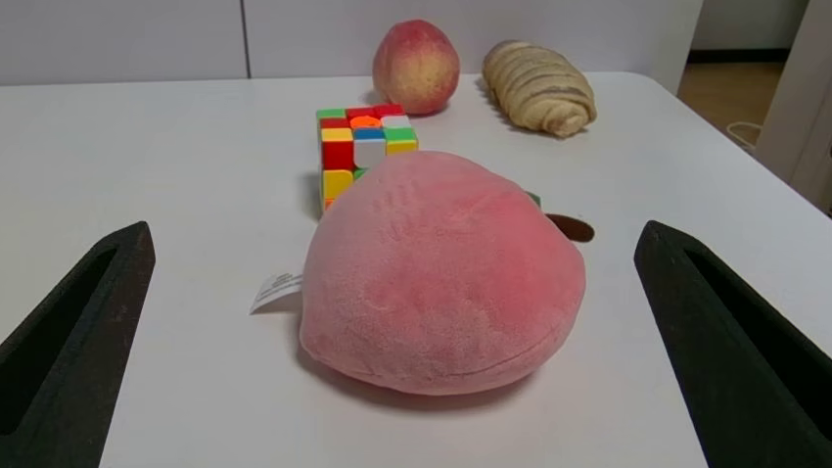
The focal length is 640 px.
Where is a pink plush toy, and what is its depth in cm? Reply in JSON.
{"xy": [440, 276], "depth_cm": 23.5}
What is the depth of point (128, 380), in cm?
29.1
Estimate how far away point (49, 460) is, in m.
0.076
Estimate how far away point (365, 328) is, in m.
0.248
